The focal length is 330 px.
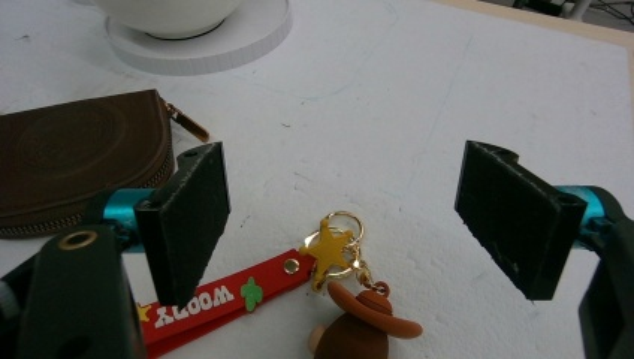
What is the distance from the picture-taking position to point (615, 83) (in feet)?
0.822

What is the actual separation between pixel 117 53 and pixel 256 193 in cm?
19.7

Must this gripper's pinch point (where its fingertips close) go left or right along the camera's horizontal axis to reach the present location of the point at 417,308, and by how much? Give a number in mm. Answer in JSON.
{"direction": "right", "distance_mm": 38}

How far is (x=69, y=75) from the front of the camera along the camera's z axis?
26.3 centimetres

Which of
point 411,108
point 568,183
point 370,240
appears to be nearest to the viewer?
point 370,240

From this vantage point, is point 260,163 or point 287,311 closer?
point 287,311

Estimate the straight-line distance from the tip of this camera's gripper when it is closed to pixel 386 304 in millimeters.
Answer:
51

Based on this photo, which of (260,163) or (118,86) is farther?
(118,86)

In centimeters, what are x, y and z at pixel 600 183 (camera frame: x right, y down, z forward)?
(16.8, 0.2, 19.1)

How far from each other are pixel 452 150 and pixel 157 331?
0.188 m

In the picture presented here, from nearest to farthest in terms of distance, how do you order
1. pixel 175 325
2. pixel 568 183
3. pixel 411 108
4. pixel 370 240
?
pixel 175 325
pixel 370 240
pixel 568 183
pixel 411 108

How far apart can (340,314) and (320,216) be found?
0.053m

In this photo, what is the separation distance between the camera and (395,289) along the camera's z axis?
0.154m

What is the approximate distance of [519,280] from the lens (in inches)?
3.16

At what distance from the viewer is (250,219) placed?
0.179 m

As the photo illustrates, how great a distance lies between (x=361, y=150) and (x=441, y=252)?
79 millimetres

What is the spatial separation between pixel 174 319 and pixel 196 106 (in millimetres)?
153

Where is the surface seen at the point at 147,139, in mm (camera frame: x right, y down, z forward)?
(-95, -22, 182)

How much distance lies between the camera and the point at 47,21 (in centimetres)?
31.8

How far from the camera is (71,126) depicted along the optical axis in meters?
0.186

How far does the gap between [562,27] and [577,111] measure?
0.444 feet

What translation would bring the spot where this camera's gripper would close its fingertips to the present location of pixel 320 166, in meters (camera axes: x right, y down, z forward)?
(-0.006, -0.014, 0.089)

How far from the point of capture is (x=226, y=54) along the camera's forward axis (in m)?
0.259

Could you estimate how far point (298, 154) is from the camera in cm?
20.7

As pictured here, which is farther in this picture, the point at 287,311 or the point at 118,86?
the point at 118,86

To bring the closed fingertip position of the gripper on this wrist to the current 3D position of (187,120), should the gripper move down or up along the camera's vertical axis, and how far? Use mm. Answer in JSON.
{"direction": "up", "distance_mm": 45}

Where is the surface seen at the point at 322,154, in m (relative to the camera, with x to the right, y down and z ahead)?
(0.004, -0.015, 0.207)
